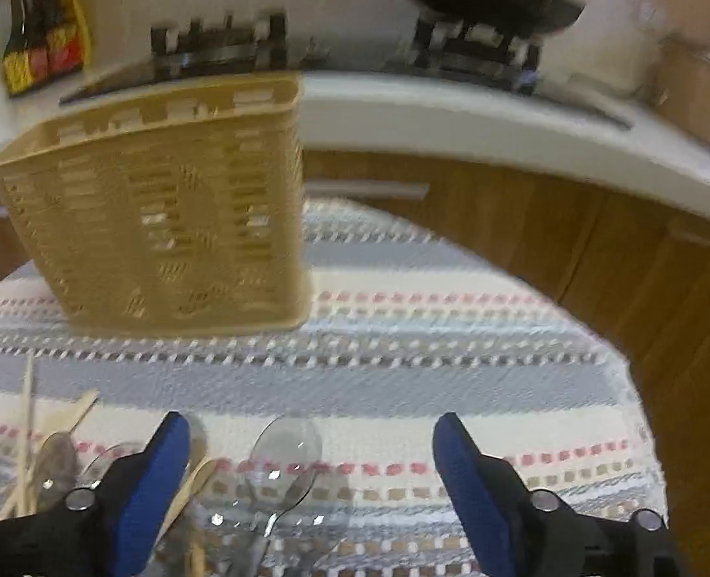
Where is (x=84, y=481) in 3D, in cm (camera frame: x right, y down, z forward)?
(-15.6, 11.1, 17.1)

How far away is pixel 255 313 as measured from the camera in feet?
0.772

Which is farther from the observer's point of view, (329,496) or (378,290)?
(378,290)

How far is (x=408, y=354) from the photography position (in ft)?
0.767

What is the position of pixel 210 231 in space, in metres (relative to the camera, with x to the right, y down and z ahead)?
(-0.072, -0.030, 0.190)

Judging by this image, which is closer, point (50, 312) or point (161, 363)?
point (161, 363)

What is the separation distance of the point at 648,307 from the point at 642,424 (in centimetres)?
45.7

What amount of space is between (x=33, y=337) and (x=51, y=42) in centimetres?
72.7

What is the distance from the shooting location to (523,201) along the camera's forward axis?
1.314 feet

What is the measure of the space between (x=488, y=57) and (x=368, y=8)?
0.416m

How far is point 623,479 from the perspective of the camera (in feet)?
0.542

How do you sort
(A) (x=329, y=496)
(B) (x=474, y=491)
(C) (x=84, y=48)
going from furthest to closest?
(C) (x=84, y=48) → (A) (x=329, y=496) → (B) (x=474, y=491)

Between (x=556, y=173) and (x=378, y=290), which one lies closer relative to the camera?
(x=378, y=290)

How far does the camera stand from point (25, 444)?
0.186 metres

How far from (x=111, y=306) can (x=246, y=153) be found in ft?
0.455

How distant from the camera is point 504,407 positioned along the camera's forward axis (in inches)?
8.06

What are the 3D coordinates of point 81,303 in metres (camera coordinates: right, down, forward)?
(-0.178, 0.007, 0.216)

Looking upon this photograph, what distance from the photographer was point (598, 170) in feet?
1.147

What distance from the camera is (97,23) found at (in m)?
0.637

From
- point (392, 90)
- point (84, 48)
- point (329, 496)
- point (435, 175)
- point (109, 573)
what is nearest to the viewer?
point (109, 573)

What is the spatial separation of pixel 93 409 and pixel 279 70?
0.357 metres

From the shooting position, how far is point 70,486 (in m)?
0.168
